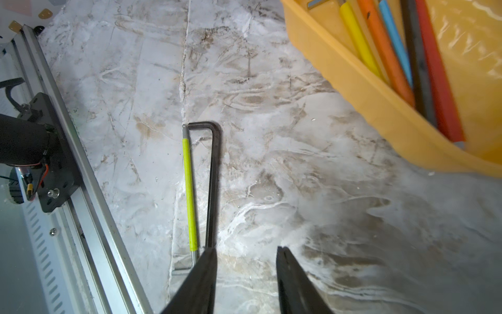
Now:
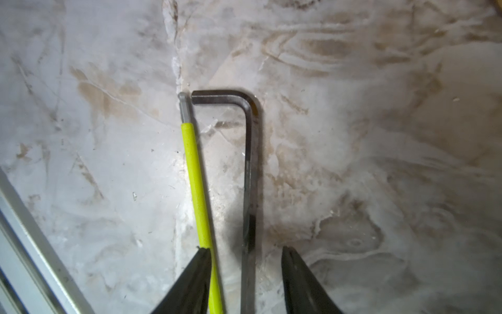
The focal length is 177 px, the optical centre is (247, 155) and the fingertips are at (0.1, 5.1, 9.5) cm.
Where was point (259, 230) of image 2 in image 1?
[219, 194]
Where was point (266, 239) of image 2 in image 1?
[222, 198]
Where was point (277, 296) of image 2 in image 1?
[227, 233]
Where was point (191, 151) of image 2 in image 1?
[186, 153]
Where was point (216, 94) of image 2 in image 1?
[199, 123]
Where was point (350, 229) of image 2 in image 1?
[266, 190]
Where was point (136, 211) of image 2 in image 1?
[156, 187]
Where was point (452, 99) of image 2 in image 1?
[311, 119]
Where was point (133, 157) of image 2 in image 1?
[158, 158]
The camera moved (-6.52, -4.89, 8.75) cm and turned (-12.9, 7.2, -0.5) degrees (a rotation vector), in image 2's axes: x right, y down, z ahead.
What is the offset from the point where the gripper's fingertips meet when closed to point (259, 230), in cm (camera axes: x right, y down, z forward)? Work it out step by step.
Match in image 1: (219, 194)
Lens distortion: small
Corrected for the turn = (219, 194) rotated by (12.9, -7.2, 0.5) degrees = (196, 154)
Parallax in y = 154 - 230 = -76 px
Pixels from centre = 154 - 155 = -1 px
Depth = (focal length × move down - pixels from centre × move ahead) / parallax = (177 × (-4.89) - (-1) × 8.75) / (-76) = (-865.53 - (-8.75)) / (-76) = -856.78 / (-76) = 11.3 cm
Right of the camera ≈ 0.8 cm
Down from the camera ≈ 4.5 cm
Offset = (right, down, depth) - fingertips = (0.8, 4.5, 11.3) - (0.1, 5.1, 9.5) = (0.7, -0.6, 1.8) cm
Between the fingers? no
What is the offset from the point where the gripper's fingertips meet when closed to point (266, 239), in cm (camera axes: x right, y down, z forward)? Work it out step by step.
Match in image 1: (222, 198)
Lens distortion: small
Corrected for the turn = (222, 198) rotated by (12.9, -7.2, 0.5) degrees = (200, 158)
Parallax in y = 158 - 239 = -81 px
Pixels from centre = 158 - 155 = 3 px
Depth = (focal length × move down - pixels from centre × move ahead) / parallax = (177 × (-4.89) - 3 × 8.75) / (-81) = (-865.53 - 26.25) / (-81) = -891.78 / (-81) = 11.0 cm
Right of the camera ≈ 1.2 cm
Down from the camera ≈ 4.8 cm
Offset = (right, down, depth) - fingertips = (1.2, 4.8, 11.0) - (0.1, 5.1, 9.5) = (1.1, -0.3, 1.5) cm
Between the fingers? maybe
